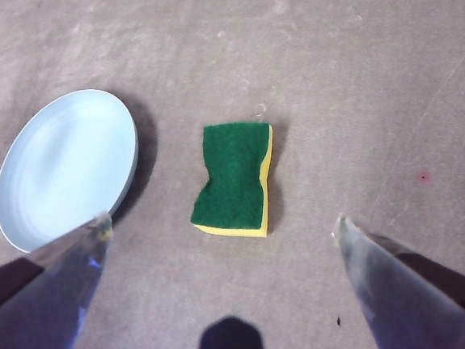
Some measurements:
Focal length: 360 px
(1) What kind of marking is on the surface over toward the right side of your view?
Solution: A small reddish-pink spot
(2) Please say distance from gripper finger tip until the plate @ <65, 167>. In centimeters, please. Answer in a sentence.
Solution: Measured at the fingertips, my distance to the plate @ <65, 167> is 36.2 cm.
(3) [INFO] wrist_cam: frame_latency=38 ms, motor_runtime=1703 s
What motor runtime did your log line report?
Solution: 1703 s
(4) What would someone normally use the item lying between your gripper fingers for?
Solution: Scrubbing and washing dishes
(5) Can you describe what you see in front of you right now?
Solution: I'm looking down at a worn, greyish-brown surface with a sponge lying on it, green on top and yellow underneath. To the left is a smooth, pale blue round dish. The blurry tips of my gripper show at the lower left and right, with a dark rounded shape at the bottom edge.
